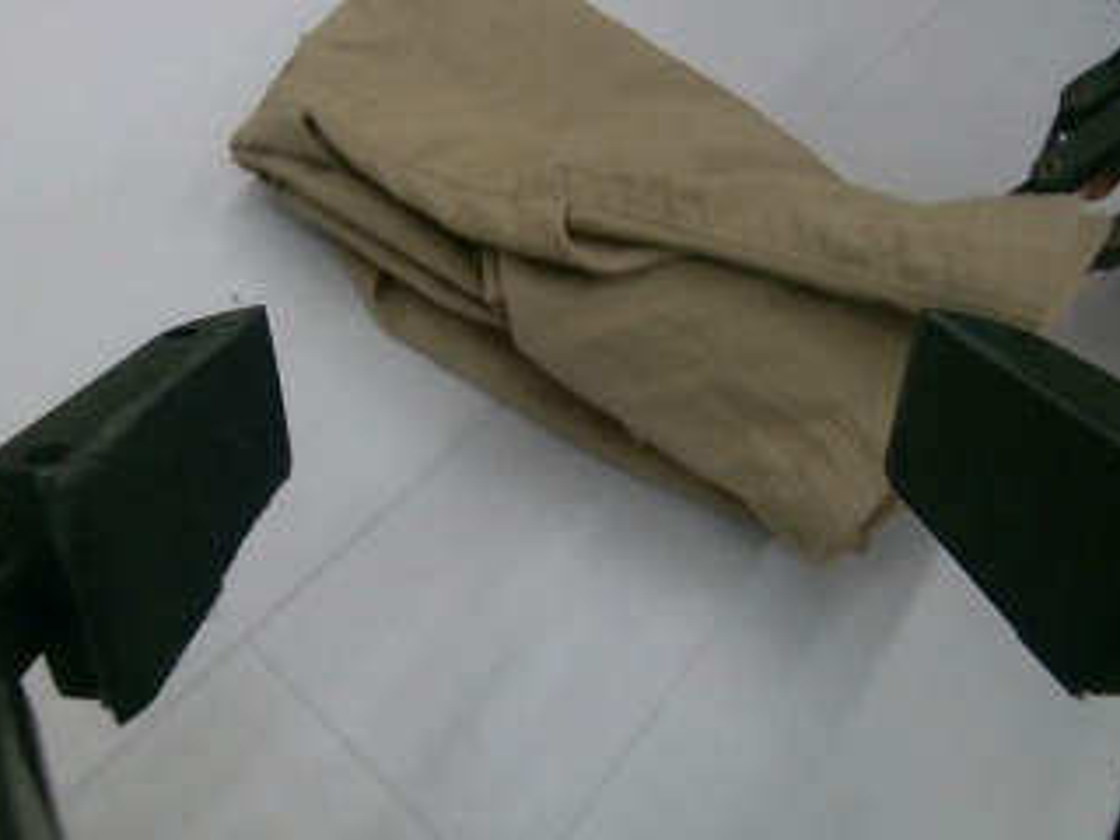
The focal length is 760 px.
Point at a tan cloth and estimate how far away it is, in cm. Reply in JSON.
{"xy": [607, 243], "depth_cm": 19.9}
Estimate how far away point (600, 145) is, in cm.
22.7
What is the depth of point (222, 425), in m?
0.087
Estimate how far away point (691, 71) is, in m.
0.263
